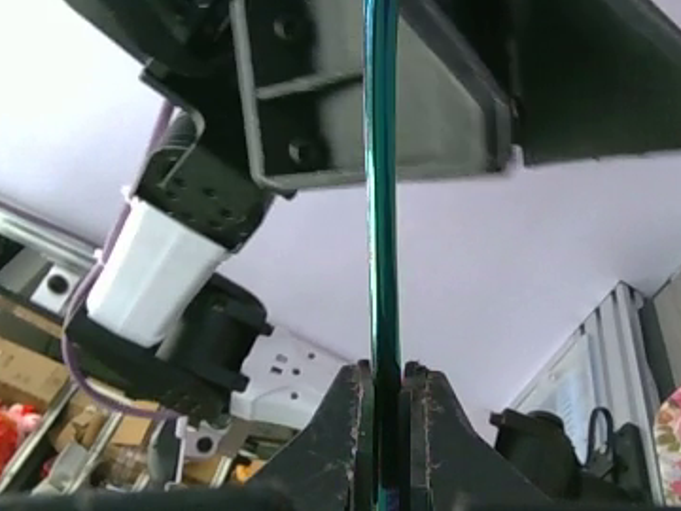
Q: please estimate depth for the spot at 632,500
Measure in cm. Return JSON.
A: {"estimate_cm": 57.5}
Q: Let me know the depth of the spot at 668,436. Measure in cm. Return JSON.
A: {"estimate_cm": 58.1}
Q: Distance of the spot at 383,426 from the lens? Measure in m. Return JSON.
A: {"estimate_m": 0.130}
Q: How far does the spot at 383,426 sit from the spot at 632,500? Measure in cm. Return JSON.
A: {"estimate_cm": 52.9}
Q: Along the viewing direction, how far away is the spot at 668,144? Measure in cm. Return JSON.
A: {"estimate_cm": 14.9}
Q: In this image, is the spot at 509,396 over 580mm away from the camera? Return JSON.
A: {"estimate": true}
